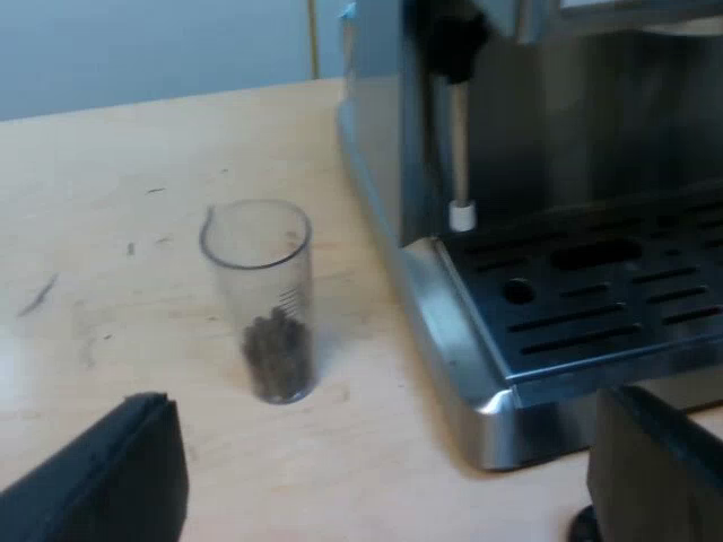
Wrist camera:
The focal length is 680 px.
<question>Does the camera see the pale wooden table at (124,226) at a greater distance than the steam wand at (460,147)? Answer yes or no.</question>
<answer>Yes</answer>
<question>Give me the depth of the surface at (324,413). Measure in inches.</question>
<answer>15.0 in</answer>
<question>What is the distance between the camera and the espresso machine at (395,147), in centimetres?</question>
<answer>37.3 cm</answer>
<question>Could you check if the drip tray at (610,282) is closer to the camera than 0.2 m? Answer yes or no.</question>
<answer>No</answer>
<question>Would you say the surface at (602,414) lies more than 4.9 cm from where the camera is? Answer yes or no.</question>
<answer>Yes</answer>
